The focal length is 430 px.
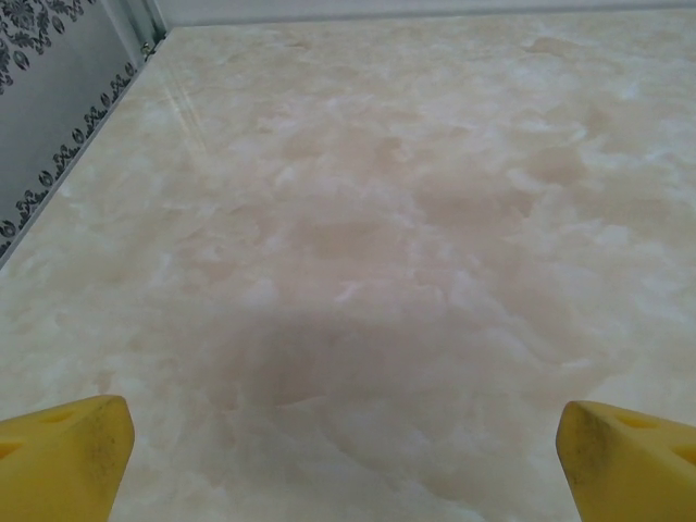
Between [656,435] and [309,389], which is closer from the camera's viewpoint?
[656,435]

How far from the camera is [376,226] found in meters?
0.262

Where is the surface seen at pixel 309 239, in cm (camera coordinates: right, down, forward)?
(-1.9, -1.5, 26.2)

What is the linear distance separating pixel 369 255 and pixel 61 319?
0.184m

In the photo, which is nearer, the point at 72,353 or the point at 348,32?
the point at 72,353

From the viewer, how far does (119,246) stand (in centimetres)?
27.7

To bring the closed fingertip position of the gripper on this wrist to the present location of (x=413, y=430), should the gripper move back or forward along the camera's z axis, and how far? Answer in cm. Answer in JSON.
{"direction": "forward", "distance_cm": 9.8}

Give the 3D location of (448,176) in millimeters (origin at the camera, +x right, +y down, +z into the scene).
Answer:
(71, -57, 280)

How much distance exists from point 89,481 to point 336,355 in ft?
0.470

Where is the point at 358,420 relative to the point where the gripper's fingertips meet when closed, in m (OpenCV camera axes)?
(0.007, 0.038, 0.103)

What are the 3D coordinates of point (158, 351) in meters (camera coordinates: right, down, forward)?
(-0.098, 0.047, 0.229)

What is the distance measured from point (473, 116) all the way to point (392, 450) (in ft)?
0.783

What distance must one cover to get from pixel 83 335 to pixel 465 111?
0.294 meters

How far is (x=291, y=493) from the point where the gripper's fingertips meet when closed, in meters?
0.111

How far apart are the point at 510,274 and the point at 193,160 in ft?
0.773

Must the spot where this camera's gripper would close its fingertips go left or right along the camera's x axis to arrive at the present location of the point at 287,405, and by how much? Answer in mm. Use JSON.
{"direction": "left", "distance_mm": 26}

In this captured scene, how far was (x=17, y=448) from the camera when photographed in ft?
0.231

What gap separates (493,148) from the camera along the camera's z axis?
11.43 inches

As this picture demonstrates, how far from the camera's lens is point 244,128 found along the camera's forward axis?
13.16 inches

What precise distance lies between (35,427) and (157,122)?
32.8 cm

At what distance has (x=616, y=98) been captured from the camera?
1.007ft

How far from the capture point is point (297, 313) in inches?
9.18

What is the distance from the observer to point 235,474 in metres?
0.189

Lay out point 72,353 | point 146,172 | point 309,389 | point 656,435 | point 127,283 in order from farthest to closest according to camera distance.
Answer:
point 146,172 → point 127,283 → point 72,353 → point 309,389 → point 656,435

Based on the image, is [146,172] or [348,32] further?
[348,32]

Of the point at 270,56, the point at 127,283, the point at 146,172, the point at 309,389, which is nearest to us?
the point at 309,389

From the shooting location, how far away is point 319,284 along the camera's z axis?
24.3 cm
